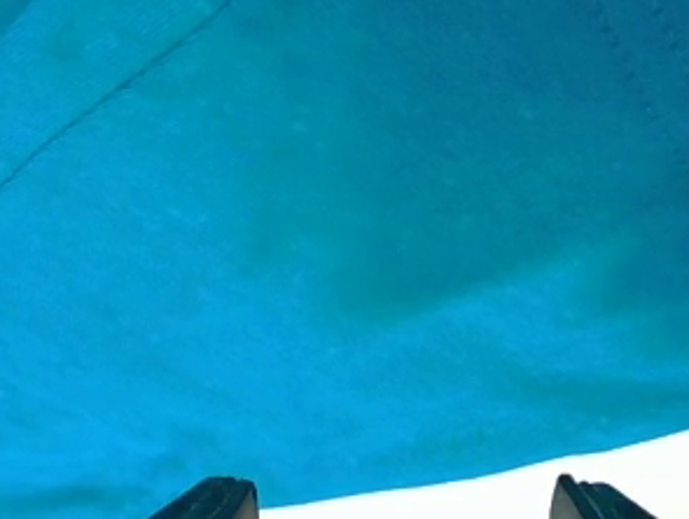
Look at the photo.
the spot at pixel x=351, y=68 or the spot at pixel x=206, y=428 farther away: The spot at pixel x=206, y=428
sensor-to-spot at pixel x=267, y=419 distance: 211 millimetres
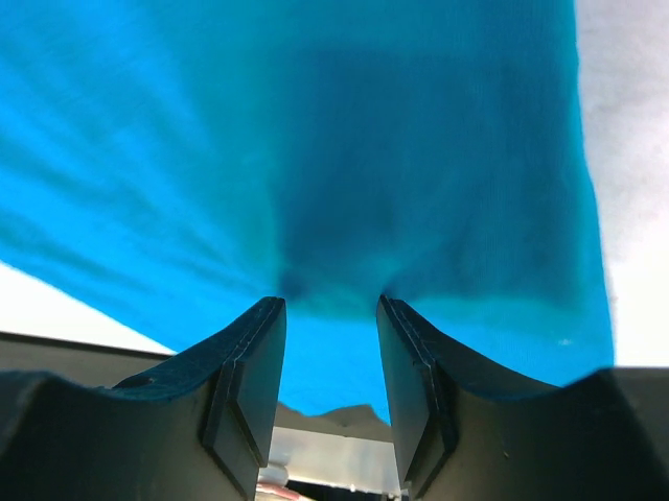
the spot at pixel x=576, y=360 or the spot at pixel x=272, y=51 farther away: The spot at pixel x=576, y=360
sensor-to-spot at pixel x=598, y=170 distance: 96 millimetres
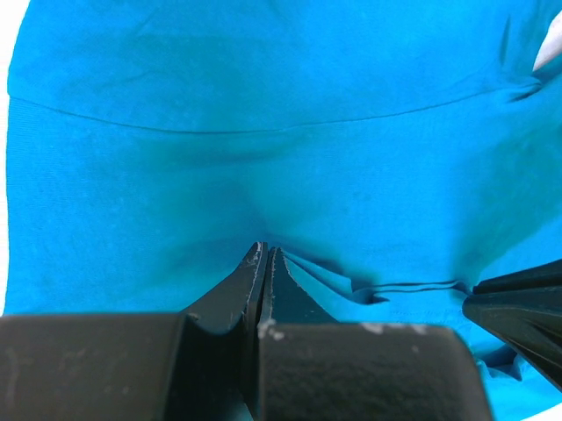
sensor-to-spot at pixel x=443, y=119 distance: 168 millimetres
